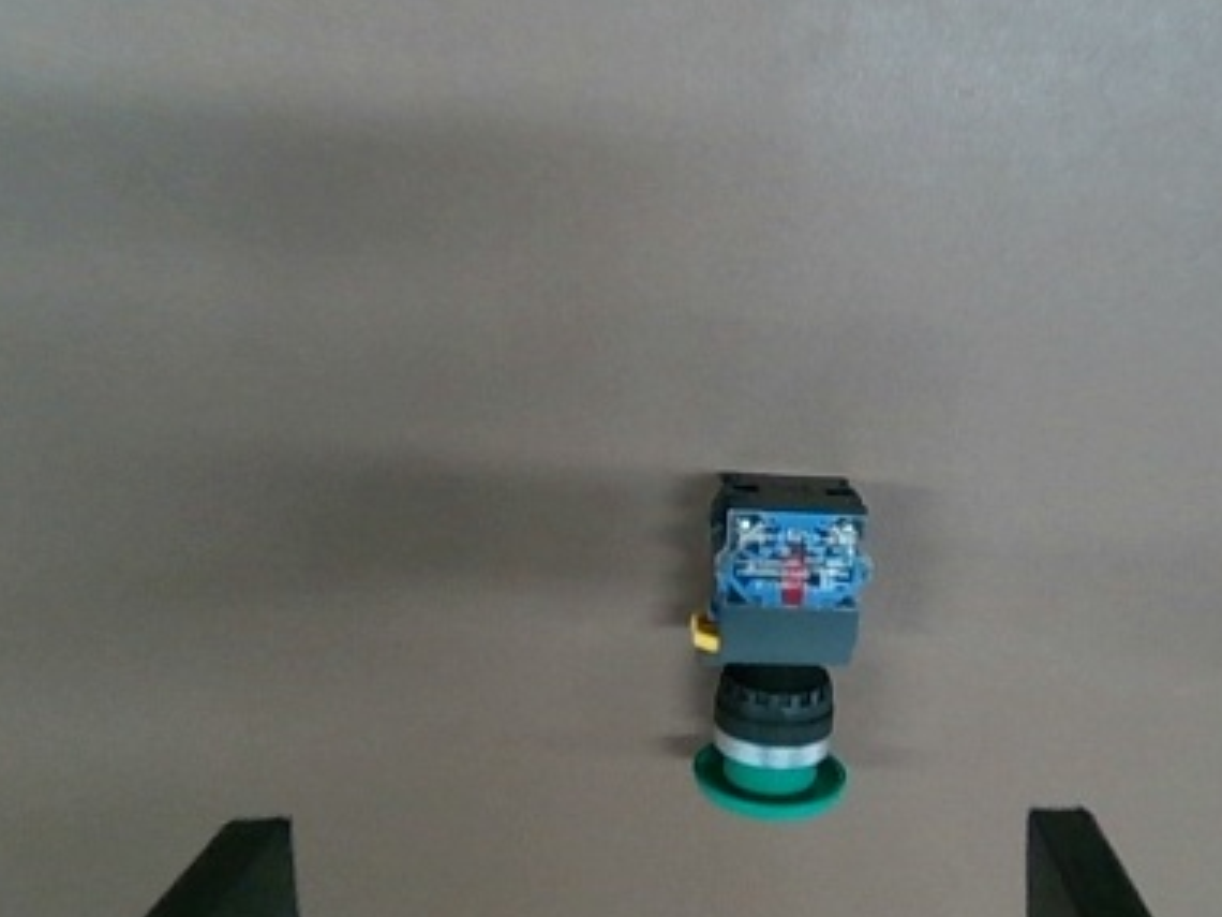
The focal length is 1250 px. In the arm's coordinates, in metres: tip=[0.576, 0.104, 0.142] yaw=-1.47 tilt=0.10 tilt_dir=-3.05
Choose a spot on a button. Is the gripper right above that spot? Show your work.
Button: at (779, 603)
Going straight down, the gripper lands at: (694, 494)
Offset right in the image ≈ 0.019 m
Offset up in the image ≈ -0.017 m
Image right, in the arm's axes = (cos(yaw), sin(yaw)) = (cos(-1.47), sin(-1.47)) = (0.101, -0.995)
Image up, in the arm's axes = (-sin(yaw), cos(yaw)) = (0.995, 0.101)
Move = offset right · image right + offset up · image up = 0.019 · (0.101, -0.995) + (-0.017) · (0.995, 0.101) = (-0.015, -0.021) m
Target = tip + move = (0.576, 0.104) + (-0.015, -0.021) = (0.561, 0.083) m
Length of the move = √((-0.015)² + (-0.021)²) = 0.026 m
Lined up (within 0.02 m)? 0.026 ≥ 0.02, so no
